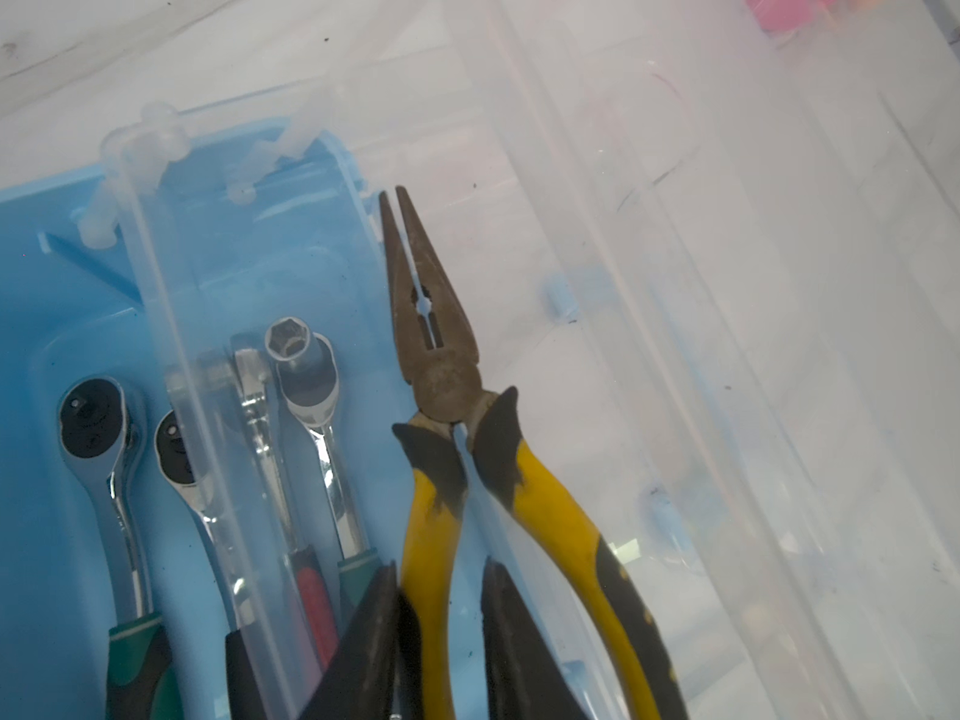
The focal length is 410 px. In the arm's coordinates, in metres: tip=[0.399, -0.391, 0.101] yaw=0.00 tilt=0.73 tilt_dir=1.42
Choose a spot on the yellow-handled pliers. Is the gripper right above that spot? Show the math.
Yellow-handled pliers: pixel (437, 349)
Spot straight below the gripper: (438, 592)
Error right in the picture ≈ -0.001 m
Error up in the picture ≈ 0.052 m
Picture right, in the arm's axes = (cos(yaw), sin(yaw)) = (cos(0.00), sin(0.00)) = (1.000, 0.000)
Picture up, in the arm's axes = (-sin(yaw), cos(yaw)) = (0.000, 1.000)
Move = error right × picture right + error up × picture up = -0.001 × (1.000, 0.000) + 0.052 × (0.000, 1.000) = (-0.001, 0.052) m
New position = tip + move = (0.399, -0.391) + (-0.001, 0.052) = (0.398, -0.339) m
Distance to move = √((-0.001)² + 0.052²) = 0.052 m
Lined up (within 0.02 m)? 0.052 ≥ 0.02, so no
